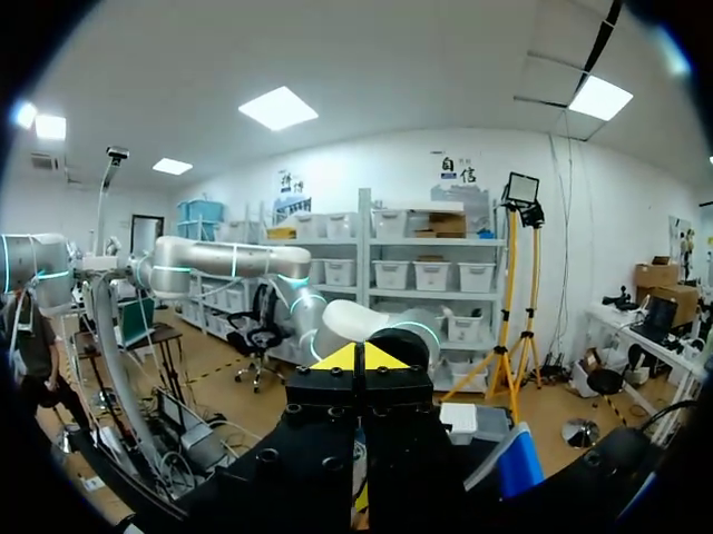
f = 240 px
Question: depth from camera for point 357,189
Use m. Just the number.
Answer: 2.51

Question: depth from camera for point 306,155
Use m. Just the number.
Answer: 2.75

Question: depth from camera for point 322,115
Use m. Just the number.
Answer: 2.04

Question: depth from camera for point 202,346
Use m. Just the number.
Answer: 2.45

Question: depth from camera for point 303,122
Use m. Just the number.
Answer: 2.18

